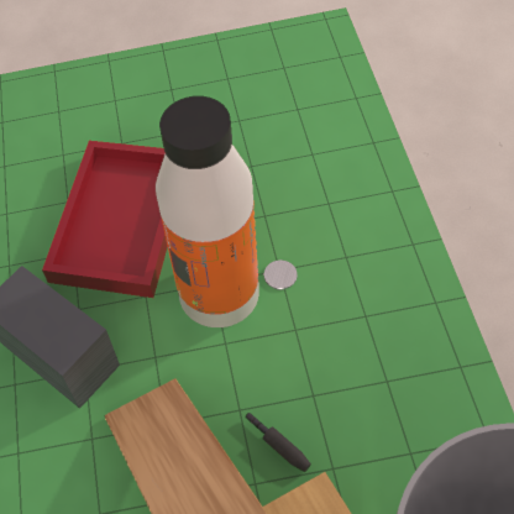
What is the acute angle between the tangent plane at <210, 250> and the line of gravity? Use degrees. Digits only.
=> 0
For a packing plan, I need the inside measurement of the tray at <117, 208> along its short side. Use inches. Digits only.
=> 2
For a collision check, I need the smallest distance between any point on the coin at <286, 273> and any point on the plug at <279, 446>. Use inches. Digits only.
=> 3
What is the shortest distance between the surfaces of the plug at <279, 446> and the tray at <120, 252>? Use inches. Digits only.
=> 3
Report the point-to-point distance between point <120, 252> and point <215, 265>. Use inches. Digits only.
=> 4
